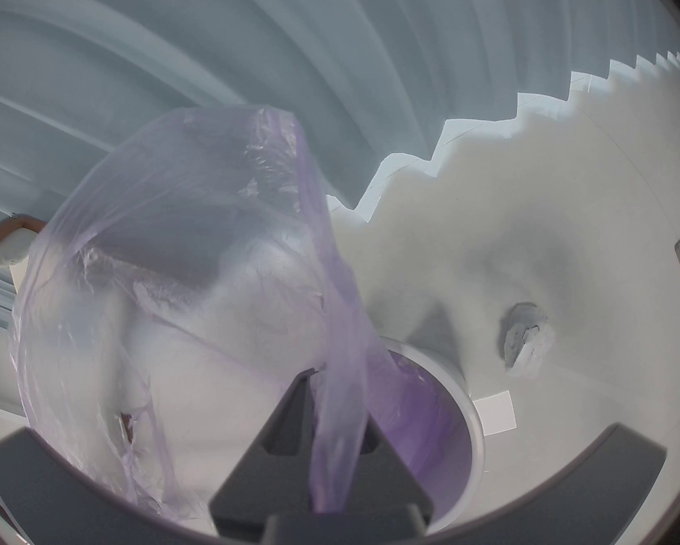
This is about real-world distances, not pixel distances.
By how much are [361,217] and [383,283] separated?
0.19 m

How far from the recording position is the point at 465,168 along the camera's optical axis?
16.06 inches

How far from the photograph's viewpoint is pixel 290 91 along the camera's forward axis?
27.7cm

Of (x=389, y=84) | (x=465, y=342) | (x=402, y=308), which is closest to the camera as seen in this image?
(x=389, y=84)

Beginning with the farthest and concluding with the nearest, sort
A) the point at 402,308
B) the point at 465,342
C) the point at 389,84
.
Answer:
the point at 402,308 → the point at 465,342 → the point at 389,84

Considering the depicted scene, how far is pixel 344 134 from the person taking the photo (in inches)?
15.34

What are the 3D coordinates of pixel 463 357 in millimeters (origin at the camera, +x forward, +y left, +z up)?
(340, -221, -151)

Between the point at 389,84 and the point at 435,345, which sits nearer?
the point at 389,84

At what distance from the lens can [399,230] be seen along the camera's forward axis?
472mm

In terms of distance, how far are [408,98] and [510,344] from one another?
42.0 centimetres

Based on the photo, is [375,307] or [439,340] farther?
[375,307]

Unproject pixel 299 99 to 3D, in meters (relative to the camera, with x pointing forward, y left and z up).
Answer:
(0.293, 0.065, 0.294)

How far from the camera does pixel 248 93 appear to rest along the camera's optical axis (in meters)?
0.24

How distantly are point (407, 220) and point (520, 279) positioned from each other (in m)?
0.26

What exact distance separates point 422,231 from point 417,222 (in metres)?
0.03

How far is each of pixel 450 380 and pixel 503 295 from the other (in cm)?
26.7

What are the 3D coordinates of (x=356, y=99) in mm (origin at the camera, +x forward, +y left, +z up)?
(339, -37, 332)

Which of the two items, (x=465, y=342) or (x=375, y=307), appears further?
(x=375, y=307)

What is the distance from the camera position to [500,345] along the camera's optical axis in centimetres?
30.9

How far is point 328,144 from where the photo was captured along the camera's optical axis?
0.38m

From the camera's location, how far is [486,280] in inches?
13.71

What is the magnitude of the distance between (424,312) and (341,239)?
285 millimetres

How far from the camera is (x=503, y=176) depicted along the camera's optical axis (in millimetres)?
358
